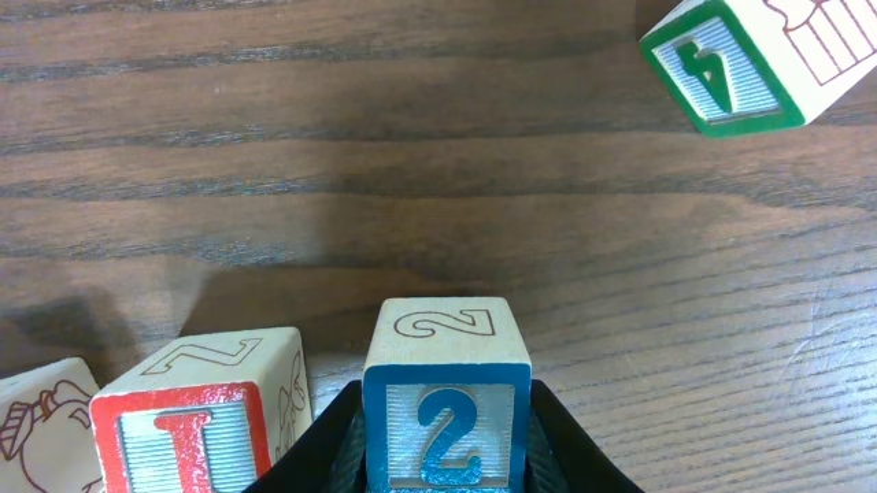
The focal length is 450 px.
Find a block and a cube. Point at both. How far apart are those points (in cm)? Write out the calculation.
Block: at (448, 374), depth: about 7.7 cm
Cube: at (757, 60), depth: about 8.0 cm
Difference in the image plane: about 7.9 cm
Depth difference = 8.0 - 7.7 = 0.3 cm
Distance = sqrt(difference in the image plane^2 + depth difference^2) = sqrt(7.9^2 + 0.3^2) = 7.9 cm
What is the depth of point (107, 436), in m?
0.078
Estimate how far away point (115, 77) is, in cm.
9.8
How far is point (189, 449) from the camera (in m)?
0.079
